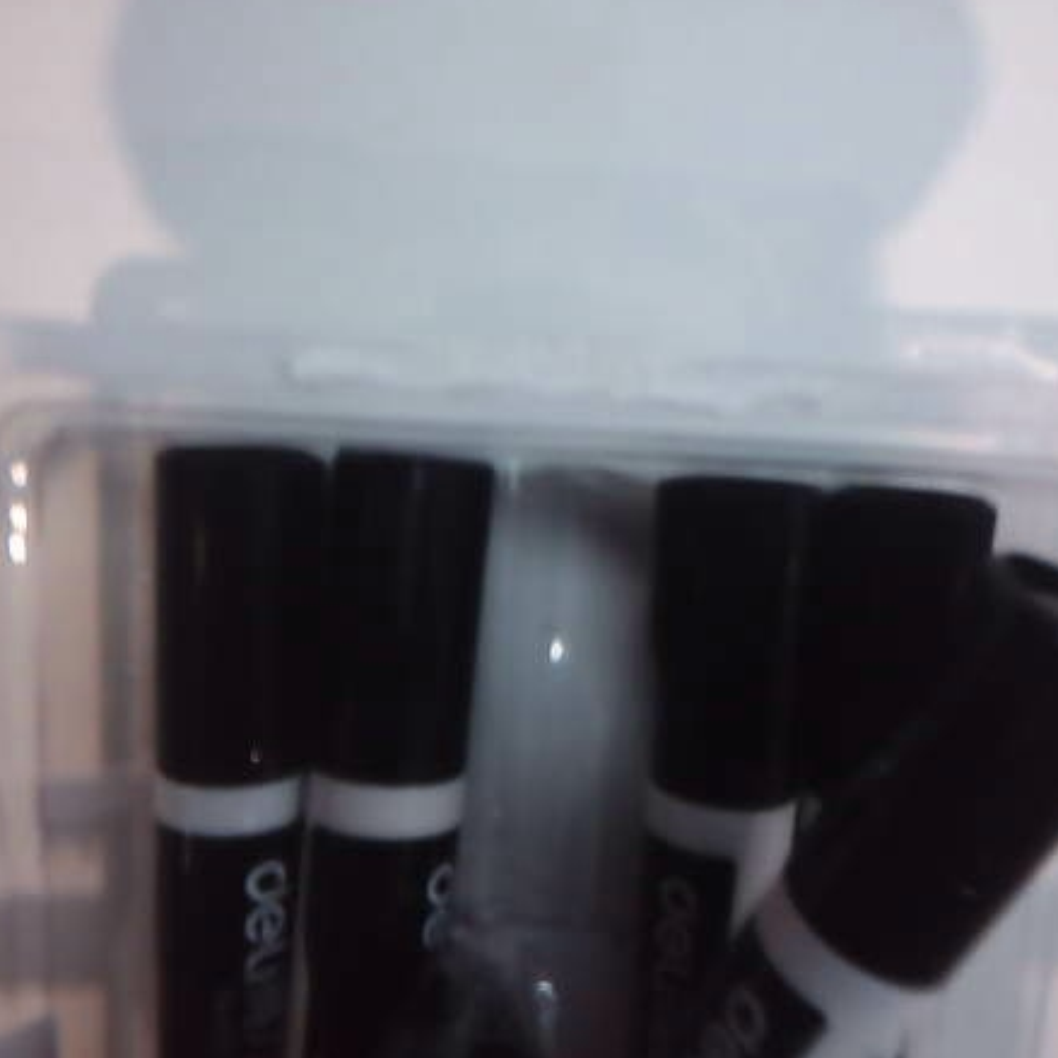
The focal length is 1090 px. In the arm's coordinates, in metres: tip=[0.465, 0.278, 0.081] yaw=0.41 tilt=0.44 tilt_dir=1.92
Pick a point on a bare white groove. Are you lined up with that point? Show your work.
Bare white groove: at (557, 688)
Going straight down, the gripper lands at: (481, 870)
Offset right in the picture ≈ 0.008 m
Offset up in the picture ≈ 0.021 m
Picture right, in the arm's axes = (cos(yaw), sin(yaw)) = (cos(0.41), sin(0.41)) = (0.917, 0.399)
Picture up, in the arm's axes = (-sin(yaw), cos(yaw)) = (-0.399, 0.917)
Move = offset right · picture right + offset up · picture up = 0.008 · (0.917, 0.399) + 0.021 · (-0.399, 0.917) = (-0.001, 0.022) m
New position = tip + move = (0.465, 0.278) + (-0.001, 0.022) = (0.464, 0.300) m
Length of the move = √((-0.001)² + 0.022²) = 0.022 m
Lined up (within 0.02 m)? 0.022 ≥ 0.02, so no
